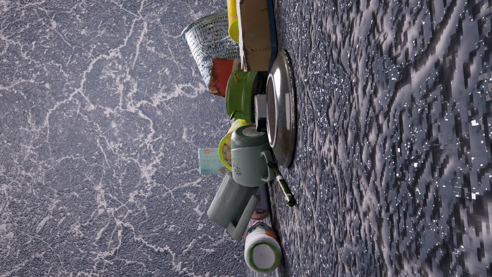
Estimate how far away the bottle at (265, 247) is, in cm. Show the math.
Endpoints: (262, 221), (262, 273)
Real span ≈ 10.6 cm
Span in the image = 273 - 221 = 52 px
Focal length ≈ 350 px
Depth = focal length · real span / span in the image = 350 · 10.6 / 52 = 71.3 cm
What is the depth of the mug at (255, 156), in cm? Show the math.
Endpoints: (252, 124), (252, 187)
Real span ≈ 12.6 cm
Span in the image = 187 - 124 = 63 px
Depth = focal length · real span / span in the image = 350 · 12.6 / 63 = 70.0 cm
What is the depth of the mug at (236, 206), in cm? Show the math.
Endpoints: (257, 187), (232, 237)
Real span ≈ 12.2 cm
Span in the image = √((257 - 232)² + (237 - 187)²) = 56 px
Depth = focal length · real span / span in the image = 350 · 12.2 / 56 = 76.2 cm
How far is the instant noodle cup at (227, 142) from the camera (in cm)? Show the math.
Endpoints: (242, 119), (223, 165)
Real span ≈ 12.1 cm
Span in the image = √((242 - 223)² + (165 - 119)²) = 50 px
Depth = focal length · real span / span in the image = 350 · 12.1 / 50 = 84.7 cm
